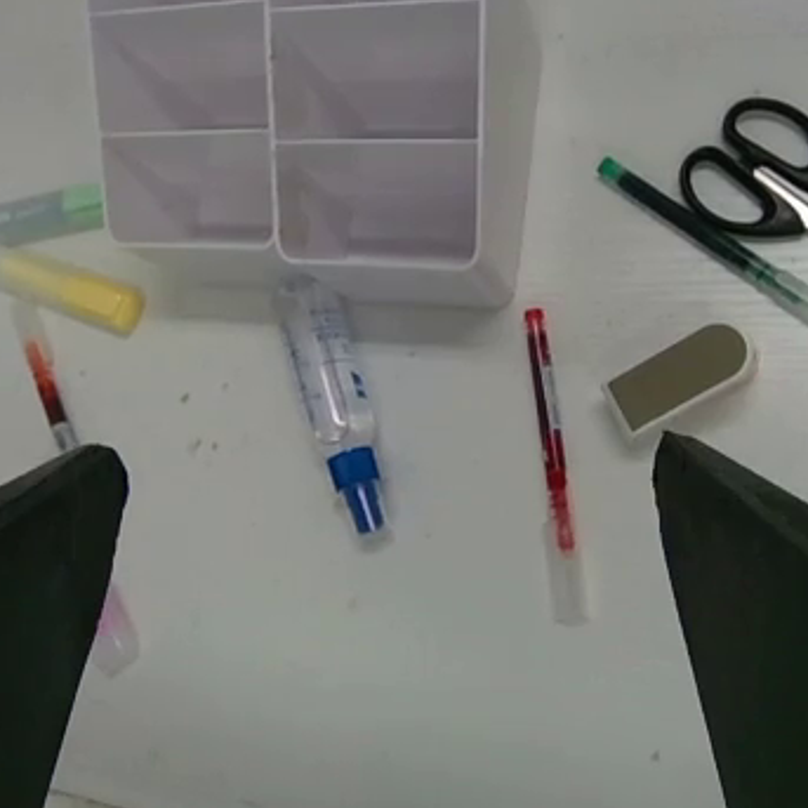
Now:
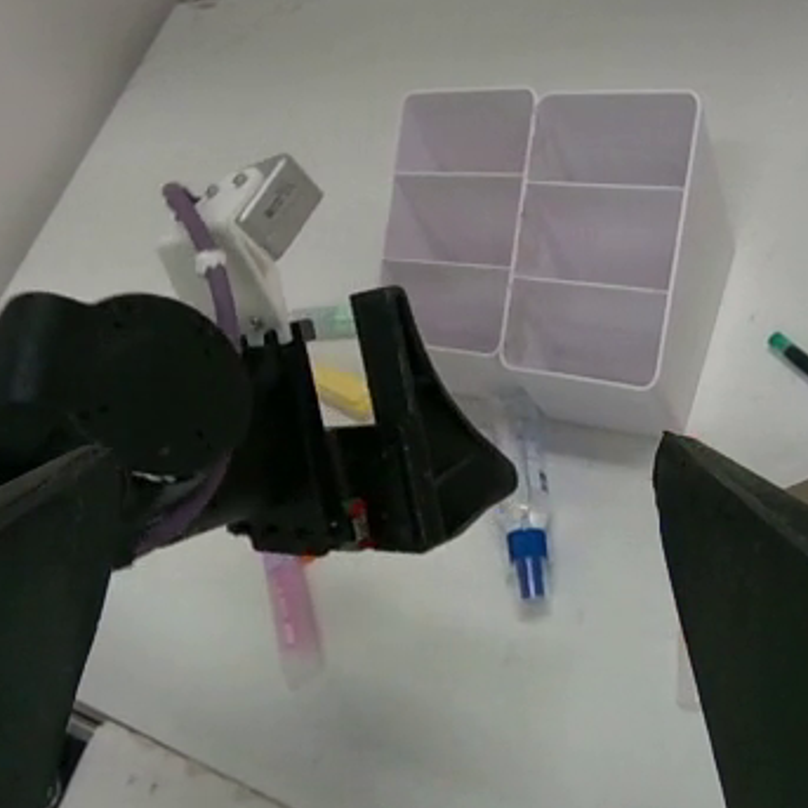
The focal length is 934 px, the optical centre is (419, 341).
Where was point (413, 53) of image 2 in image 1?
out of view
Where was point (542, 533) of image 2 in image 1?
[369, 449]
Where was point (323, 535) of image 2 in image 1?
hidden
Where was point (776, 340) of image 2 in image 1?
[606, 167]
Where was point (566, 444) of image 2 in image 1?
[378, 329]
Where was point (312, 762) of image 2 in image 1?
[149, 756]
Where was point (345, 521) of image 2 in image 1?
hidden
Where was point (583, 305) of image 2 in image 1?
[371, 164]
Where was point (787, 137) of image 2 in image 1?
out of view
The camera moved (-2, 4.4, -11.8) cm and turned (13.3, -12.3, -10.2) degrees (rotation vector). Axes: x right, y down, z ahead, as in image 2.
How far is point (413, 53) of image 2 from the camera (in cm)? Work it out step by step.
Same point in image 1: out of view, so can't triangulate
Depth by eye ≈ 82.9 cm
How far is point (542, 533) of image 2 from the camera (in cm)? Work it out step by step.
Same point in image 1: (369, 449)
Lens distortion: small
With the camera's turn undone = (369, 449) rotated by (-13.3, 12.3, 10.2) degrees = (534, 688)
Parallax in y = 688 - 533 = 155 px
Pixels from centre = 688 - 341 = 347 px
Depth = (focal length × move down - pixels from centre × move ahead) / parallax = (934 × 4.4 - 347 × (-11.8)) / 155 = (4109.6 - (-4094.6)) / 155 = 8204.2 / 155 = 52.9 cm
